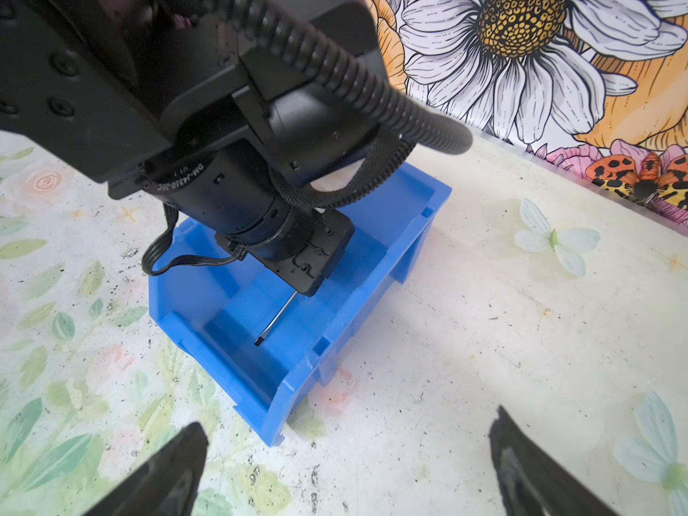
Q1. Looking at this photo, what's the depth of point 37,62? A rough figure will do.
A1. About 8 cm

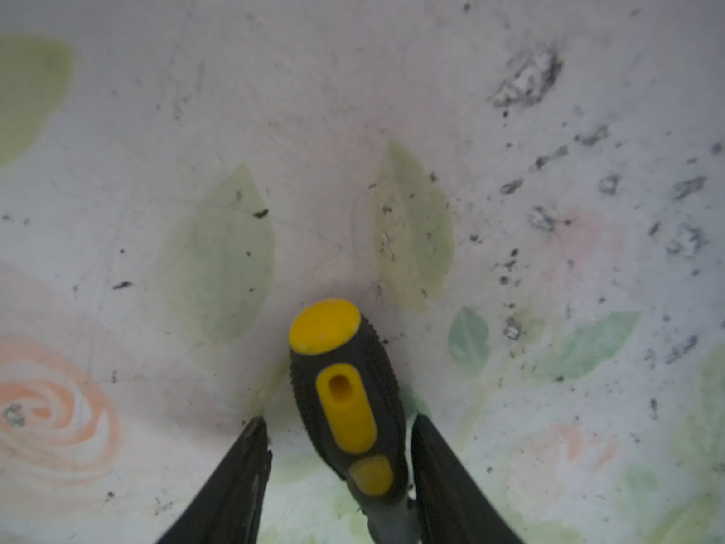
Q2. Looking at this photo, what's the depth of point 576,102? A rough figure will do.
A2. About 8 cm

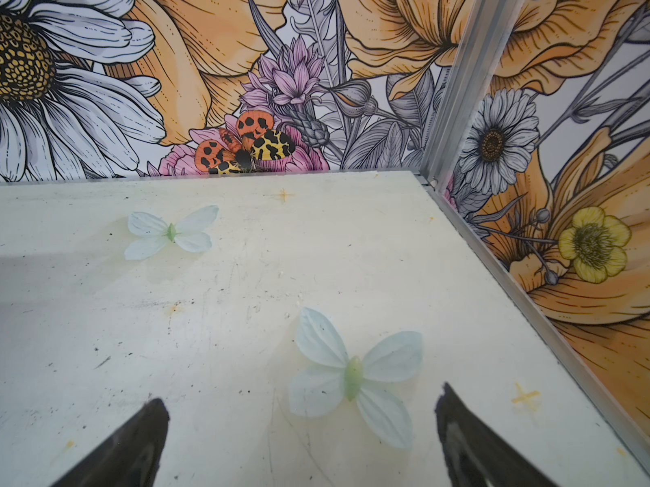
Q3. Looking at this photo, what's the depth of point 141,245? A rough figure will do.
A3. About 28 cm

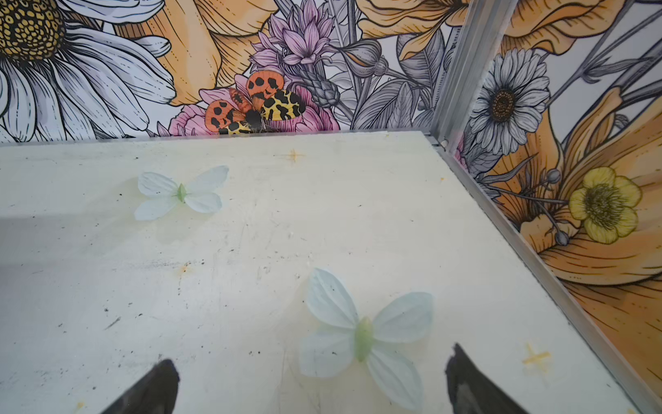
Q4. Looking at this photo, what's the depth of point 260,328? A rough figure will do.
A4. About 20 cm

